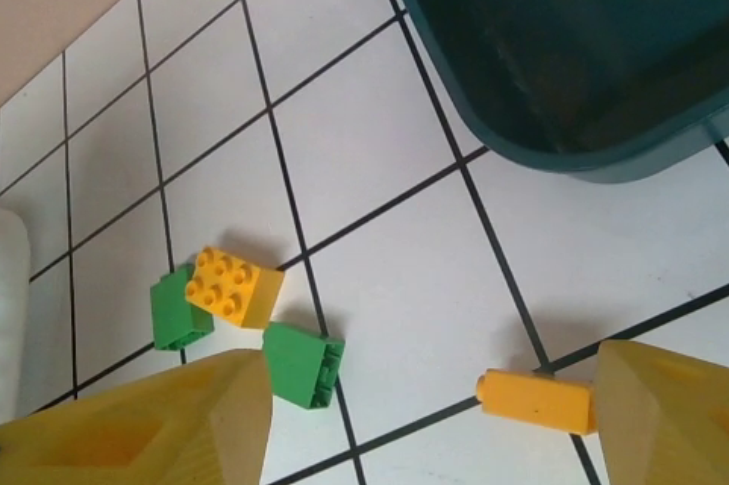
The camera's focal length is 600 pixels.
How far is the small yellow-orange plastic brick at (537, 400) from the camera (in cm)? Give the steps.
True size ≈ 1.7 cm
Endpoints: (532, 424), (543, 375)
Size in pixels = √((543 − 532)² + (424 − 375)²) = 50 px
Distance = focal length × true size / size in pixels = 600 × 1.7 / 50 = 20.4 cm
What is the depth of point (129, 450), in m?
0.073
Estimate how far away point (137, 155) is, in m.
0.423
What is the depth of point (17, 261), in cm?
39.2
